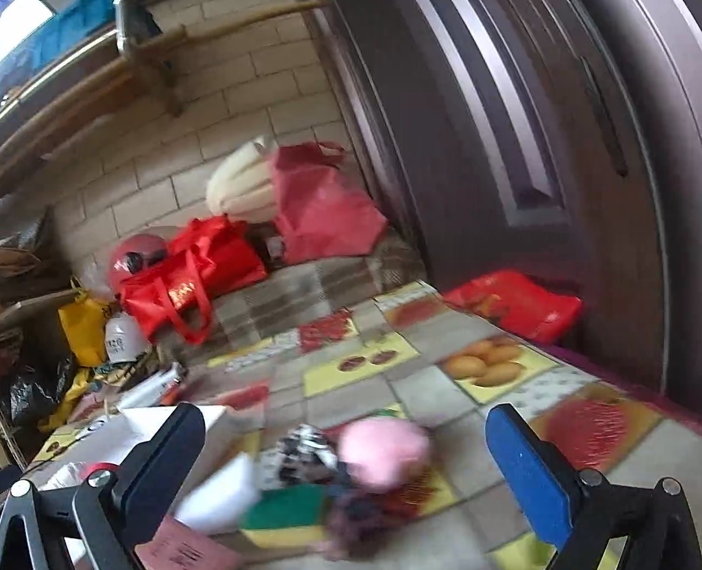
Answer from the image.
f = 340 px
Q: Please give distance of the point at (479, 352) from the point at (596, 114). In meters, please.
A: About 0.320 m
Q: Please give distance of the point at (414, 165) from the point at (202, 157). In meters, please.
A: About 0.760 m
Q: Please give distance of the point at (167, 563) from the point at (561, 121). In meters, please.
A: About 0.567 m
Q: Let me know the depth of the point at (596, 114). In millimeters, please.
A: About 271 mm
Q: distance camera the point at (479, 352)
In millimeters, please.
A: About 363 mm
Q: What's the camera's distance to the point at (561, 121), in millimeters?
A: About 326 mm
